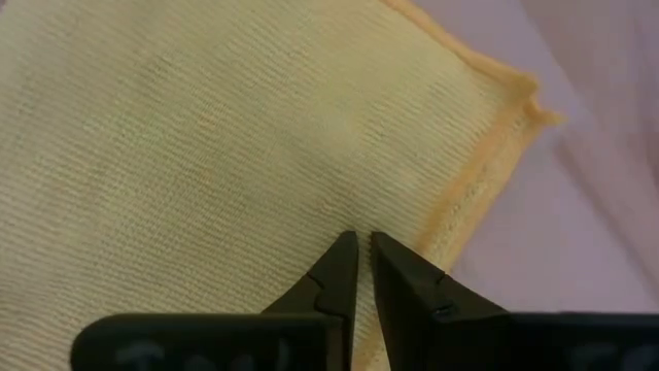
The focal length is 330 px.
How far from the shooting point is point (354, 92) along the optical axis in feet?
0.315

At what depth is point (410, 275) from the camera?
0.242ft

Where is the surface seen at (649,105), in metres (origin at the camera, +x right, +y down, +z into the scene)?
(0.105, -0.026, 0.108)

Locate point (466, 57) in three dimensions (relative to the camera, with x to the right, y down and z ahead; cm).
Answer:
(4.1, -3.8, 9.7)

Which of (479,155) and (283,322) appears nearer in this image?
(283,322)

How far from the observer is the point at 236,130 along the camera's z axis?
0.093 metres

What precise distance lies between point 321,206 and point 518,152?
63mm

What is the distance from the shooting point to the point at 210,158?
0.094 m

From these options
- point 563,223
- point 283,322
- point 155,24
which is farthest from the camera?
point 563,223

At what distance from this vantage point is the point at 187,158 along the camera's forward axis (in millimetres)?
93

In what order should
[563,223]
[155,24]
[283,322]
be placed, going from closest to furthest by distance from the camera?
[283,322] < [155,24] < [563,223]

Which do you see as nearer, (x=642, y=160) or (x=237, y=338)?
(x=237, y=338)

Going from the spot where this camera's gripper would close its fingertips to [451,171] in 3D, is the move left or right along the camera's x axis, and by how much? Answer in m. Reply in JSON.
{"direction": "right", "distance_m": 0.027}

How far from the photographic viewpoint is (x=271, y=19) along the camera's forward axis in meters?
0.092

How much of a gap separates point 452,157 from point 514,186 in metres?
0.022

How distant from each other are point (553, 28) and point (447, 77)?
37 millimetres

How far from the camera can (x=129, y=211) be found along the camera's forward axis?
0.092 meters

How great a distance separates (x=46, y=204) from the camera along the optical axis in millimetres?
87

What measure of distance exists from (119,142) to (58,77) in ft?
0.069

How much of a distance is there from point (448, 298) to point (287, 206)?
0.168 feet

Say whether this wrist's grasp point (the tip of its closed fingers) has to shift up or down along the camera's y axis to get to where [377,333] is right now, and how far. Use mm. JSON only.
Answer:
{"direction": "down", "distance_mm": 26}

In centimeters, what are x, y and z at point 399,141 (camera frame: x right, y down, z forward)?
(2.1, -1.3, 9.8)

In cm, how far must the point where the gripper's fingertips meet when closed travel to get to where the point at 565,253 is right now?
6.9

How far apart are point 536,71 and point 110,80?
0.121m

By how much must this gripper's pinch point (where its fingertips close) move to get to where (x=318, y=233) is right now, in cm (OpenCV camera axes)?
(-1.3, -0.5, -1.0)

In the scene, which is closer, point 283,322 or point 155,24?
point 283,322

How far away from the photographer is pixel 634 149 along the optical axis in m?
0.109
